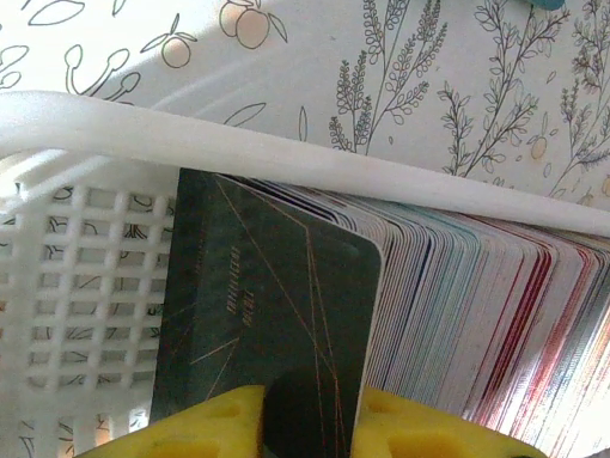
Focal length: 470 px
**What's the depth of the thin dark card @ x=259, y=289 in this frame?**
3.5 inches

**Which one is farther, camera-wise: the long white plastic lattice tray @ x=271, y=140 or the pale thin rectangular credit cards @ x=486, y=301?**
the pale thin rectangular credit cards

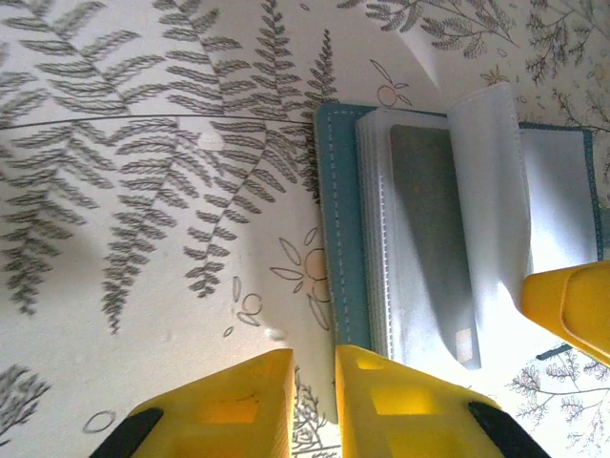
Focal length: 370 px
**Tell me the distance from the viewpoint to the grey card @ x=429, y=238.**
4.7 inches

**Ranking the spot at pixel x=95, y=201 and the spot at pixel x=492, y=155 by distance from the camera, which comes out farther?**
the spot at pixel x=492, y=155

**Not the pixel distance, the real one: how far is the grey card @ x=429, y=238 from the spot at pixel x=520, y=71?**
4.4 inches

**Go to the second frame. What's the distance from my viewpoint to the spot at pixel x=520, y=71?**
6.9 inches

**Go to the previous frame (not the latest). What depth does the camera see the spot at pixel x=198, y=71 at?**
4.5 inches

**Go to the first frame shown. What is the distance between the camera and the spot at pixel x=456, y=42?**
5.9 inches

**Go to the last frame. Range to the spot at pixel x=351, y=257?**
4.6 inches

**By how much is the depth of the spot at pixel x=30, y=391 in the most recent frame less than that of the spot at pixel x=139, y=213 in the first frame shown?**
1.4 inches

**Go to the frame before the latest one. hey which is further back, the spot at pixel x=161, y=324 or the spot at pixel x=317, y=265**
the spot at pixel x=161, y=324

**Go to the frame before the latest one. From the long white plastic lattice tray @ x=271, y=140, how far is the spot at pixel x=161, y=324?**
2.8 inches

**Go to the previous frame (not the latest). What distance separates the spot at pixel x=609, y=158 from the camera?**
8.7 inches

